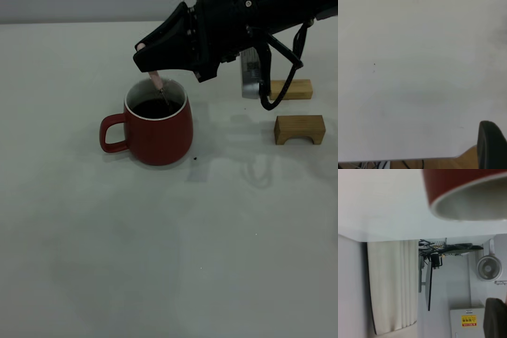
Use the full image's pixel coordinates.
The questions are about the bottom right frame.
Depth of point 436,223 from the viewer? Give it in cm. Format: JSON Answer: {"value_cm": 51.3}
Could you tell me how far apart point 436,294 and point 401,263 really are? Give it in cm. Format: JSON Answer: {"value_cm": 170.5}
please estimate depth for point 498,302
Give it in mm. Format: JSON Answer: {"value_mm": 115}
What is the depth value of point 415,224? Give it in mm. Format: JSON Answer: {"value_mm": 514}
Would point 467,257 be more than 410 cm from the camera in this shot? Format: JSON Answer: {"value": false}
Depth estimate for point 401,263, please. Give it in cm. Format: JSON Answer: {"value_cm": 82.8}
